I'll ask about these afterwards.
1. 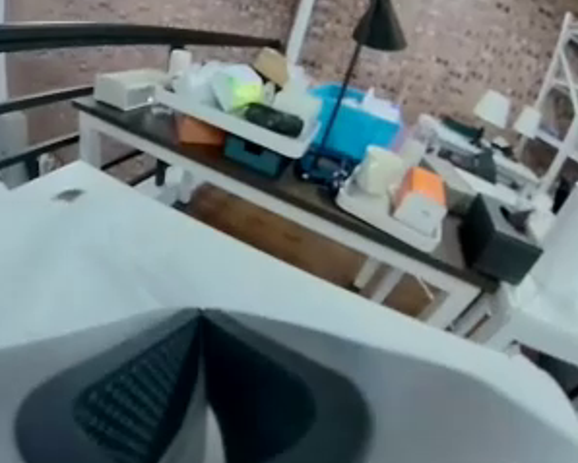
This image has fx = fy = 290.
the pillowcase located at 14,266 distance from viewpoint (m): 0.24
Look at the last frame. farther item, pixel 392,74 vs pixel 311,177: pixel 392,74
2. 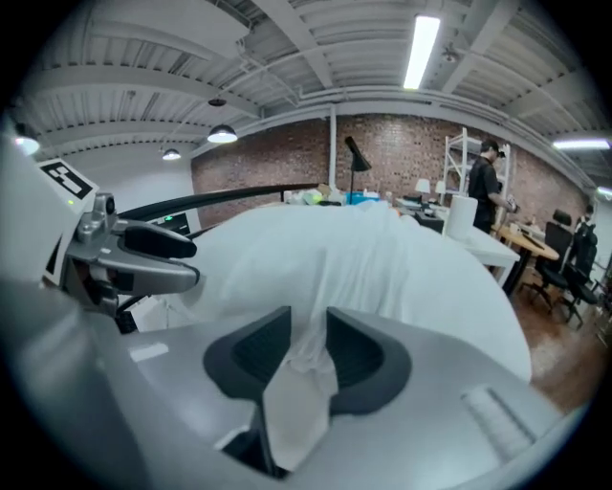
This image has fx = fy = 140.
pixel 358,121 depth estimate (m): 2.17
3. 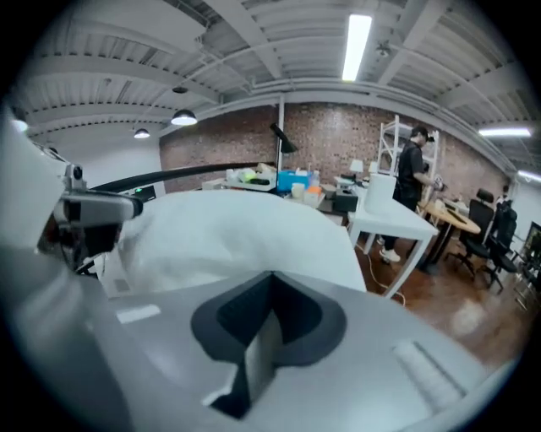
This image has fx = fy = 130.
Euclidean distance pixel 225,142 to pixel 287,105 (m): 1.88
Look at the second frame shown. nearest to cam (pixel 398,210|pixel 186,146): pixel 398,210
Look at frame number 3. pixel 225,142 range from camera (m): 3.15
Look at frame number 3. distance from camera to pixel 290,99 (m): 2.24
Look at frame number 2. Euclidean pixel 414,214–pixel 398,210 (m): 0.12
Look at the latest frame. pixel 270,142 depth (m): 2.76
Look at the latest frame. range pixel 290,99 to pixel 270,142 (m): 1.05
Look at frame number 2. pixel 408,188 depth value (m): 2.24
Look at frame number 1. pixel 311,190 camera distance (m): 0.64
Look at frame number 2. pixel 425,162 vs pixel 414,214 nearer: pixel 414,214
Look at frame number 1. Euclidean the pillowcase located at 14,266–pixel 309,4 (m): 2.63
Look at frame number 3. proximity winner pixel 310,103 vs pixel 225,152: pixel 310,103
